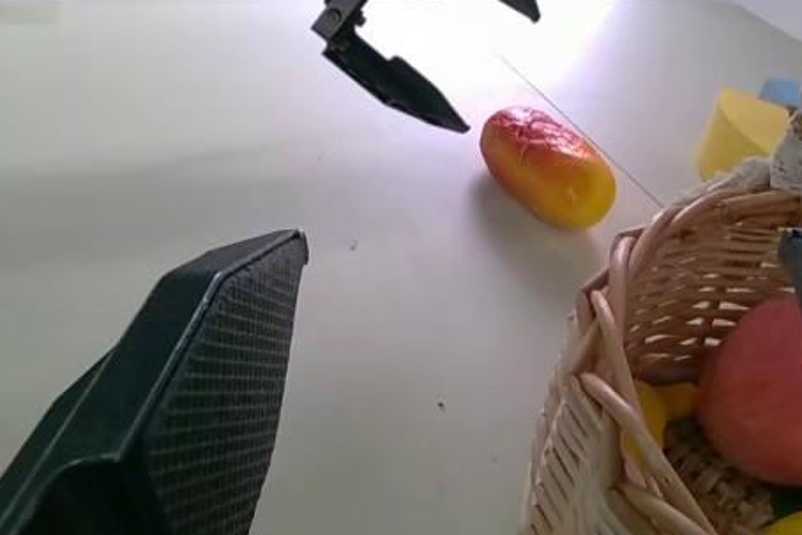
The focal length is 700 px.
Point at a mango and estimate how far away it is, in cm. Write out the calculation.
Position in the image: (541, 159)
Endpoints: (488, 122), (606, 211)
Size in the image = √((606 − 488)² + (211 − 122)²) = 148 px
True size ≈ 9.1 cm
Depth = focal length × true size / size in the image = 700 × 9.1 / 148 = 43.0 cm
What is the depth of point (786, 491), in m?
0.260
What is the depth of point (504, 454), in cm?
26.8
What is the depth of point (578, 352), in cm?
17.7
